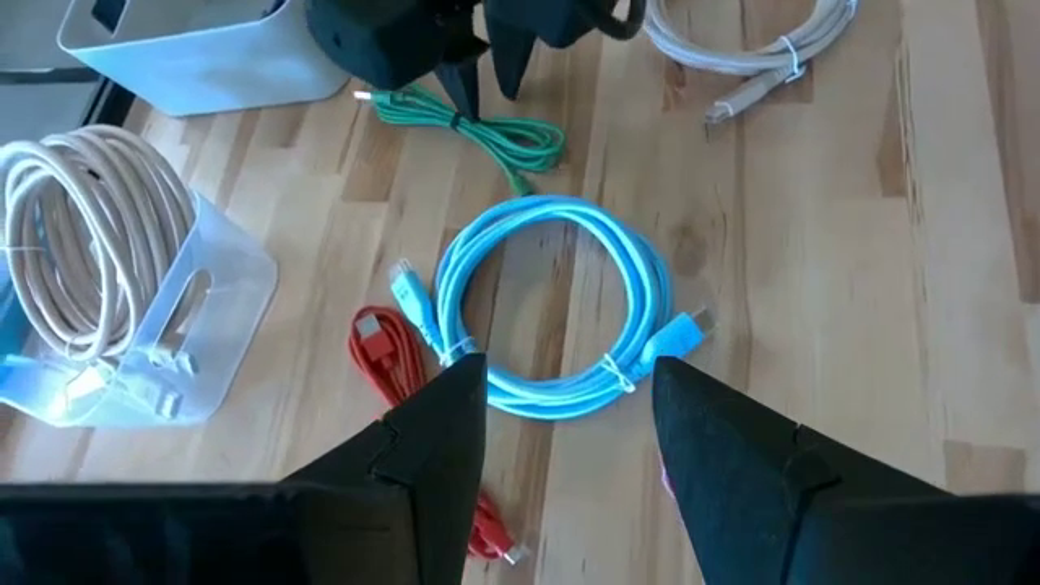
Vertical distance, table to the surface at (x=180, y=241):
7.0 centimetres
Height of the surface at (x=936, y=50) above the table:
0.0 centimetres
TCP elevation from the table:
17.9 centimetres
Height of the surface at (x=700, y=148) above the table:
0.0 centimetres
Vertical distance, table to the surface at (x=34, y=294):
5.5 centimetres
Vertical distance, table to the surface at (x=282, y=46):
5.8 centimetres
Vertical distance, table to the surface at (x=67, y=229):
5.5 centimetres
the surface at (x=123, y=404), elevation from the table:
6.0 centimetres
